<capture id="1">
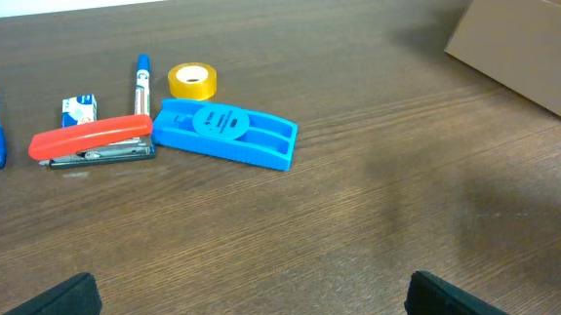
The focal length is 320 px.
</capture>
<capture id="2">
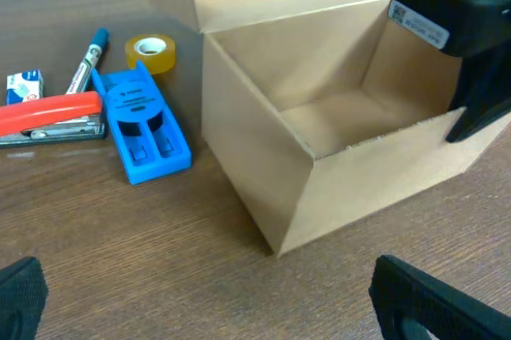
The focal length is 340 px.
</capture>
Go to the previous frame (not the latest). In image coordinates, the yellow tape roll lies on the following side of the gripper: left.
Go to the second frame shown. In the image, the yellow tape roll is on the left.
